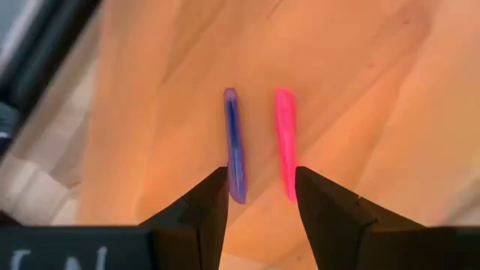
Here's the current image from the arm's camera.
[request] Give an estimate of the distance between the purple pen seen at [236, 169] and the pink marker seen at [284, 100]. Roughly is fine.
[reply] Roughly 0.06m in a straight line.
